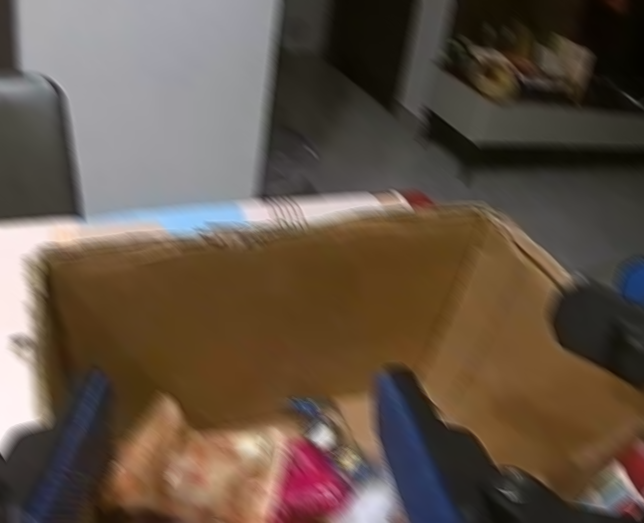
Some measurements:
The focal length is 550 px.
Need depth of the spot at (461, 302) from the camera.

1.1 feet

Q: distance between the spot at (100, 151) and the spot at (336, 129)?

4.8 feet

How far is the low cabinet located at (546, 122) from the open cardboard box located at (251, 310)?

7.8 feet

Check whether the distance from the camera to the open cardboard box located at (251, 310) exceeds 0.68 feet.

yes

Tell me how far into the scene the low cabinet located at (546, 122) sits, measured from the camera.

7.5 feet

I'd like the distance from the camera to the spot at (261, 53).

4.1 feet

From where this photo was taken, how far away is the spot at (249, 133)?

4.5 feet

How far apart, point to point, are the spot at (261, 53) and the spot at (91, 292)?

3.8 feet

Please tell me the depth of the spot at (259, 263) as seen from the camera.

0.8 feet

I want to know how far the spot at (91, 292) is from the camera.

0.7 feet

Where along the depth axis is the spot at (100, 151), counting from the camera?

4.1 feet

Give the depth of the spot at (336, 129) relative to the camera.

8.3 feet

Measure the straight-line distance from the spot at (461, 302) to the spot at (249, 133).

3.7 feet

